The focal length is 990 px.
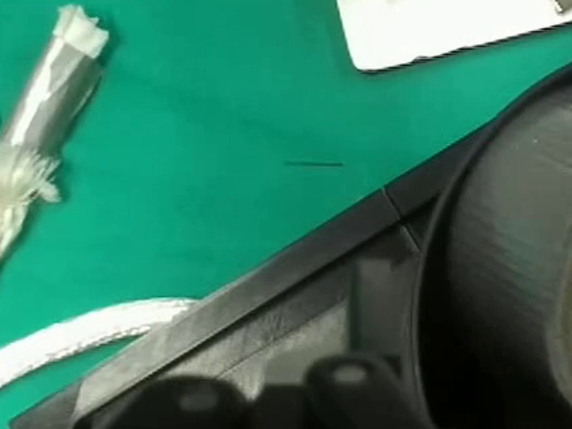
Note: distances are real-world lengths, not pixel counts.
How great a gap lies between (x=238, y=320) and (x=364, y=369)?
0.739ft

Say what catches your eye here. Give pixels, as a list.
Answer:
- grey masking tape (520,226)

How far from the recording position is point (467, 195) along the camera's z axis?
27.5 cm

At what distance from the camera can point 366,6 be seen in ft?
1.255

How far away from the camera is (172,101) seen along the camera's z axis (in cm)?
39.3

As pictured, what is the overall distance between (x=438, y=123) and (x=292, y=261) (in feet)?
0.267

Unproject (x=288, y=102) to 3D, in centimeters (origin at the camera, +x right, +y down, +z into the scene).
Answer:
(0.1, -4.4, 38.6)

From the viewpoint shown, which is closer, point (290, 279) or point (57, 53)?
point (290, 279)

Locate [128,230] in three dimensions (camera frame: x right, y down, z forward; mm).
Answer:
(-61, 6, 391)

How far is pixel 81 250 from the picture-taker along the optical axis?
0.393 m

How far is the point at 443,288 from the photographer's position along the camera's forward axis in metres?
0.286

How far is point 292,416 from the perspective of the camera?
123mm

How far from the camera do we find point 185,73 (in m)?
0.394

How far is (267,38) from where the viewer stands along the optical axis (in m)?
0.390

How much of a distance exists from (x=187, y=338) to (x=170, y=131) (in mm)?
88

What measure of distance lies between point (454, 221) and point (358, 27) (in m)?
0.129

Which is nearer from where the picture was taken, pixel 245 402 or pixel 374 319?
pixel 245 402

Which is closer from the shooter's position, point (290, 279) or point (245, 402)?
point (245, 402)
